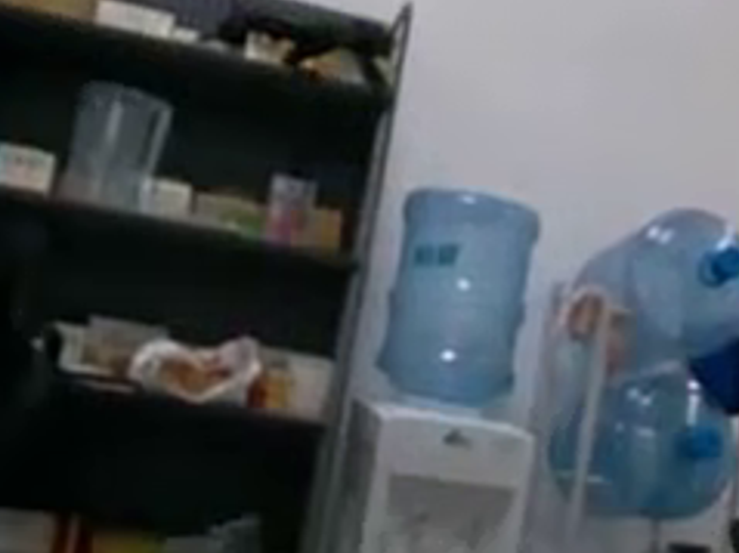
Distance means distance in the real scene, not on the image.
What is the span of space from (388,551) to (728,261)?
79.8cm

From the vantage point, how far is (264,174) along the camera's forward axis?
2.083 m

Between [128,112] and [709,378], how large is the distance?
1211 millimetres

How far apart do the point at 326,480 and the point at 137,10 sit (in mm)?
977

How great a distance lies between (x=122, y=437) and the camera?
200.2cm

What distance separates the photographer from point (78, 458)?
1986 millimetres

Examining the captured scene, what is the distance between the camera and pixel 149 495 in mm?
2004

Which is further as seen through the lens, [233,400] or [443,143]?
[443,143]

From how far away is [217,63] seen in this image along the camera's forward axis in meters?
1.883

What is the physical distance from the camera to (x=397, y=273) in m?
1.967

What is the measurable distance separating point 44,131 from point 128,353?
47.6 centimetres

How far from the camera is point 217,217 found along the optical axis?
1987 millimetres

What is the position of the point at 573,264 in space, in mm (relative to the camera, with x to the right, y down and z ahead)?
(454, -27, 2228)

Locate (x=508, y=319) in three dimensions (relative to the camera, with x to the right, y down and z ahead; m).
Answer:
(0.269, 0.083, 1.936)

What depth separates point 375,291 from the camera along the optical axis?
82.76 inches

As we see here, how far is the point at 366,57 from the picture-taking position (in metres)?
1.953

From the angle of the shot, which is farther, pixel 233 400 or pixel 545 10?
pixel 545 10

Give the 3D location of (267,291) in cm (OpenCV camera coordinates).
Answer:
(-20.4, 3.2, 209.3)

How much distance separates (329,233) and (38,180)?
1.803ft

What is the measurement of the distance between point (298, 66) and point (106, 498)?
0.905 metres

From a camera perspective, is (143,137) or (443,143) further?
(443,143)
